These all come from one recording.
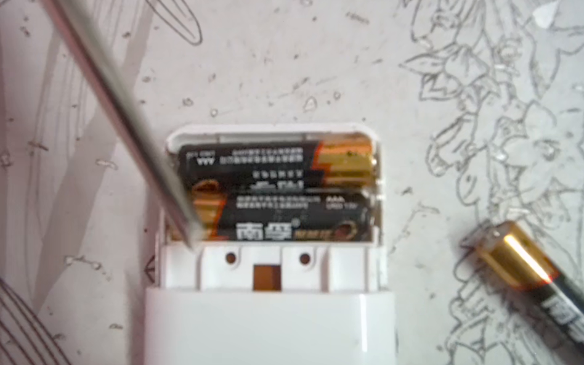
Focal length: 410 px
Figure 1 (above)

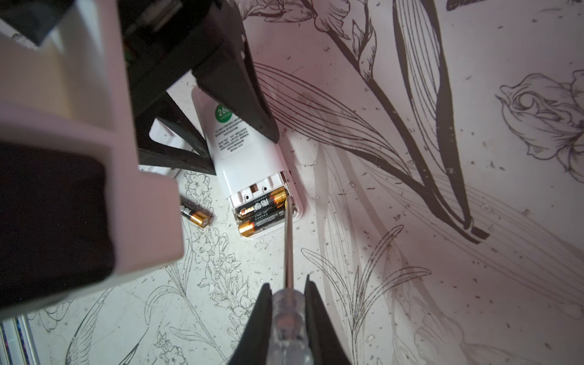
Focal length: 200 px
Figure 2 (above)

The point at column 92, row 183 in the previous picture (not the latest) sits 105 mm from the camera.
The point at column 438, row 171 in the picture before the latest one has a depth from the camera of 103 mm.
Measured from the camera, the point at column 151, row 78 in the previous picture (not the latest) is 107 mm away.
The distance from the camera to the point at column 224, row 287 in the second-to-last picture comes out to 87 mm.
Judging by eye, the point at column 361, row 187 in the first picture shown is 91 mm from the camera.
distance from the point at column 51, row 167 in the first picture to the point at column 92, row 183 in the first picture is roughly 12 mm
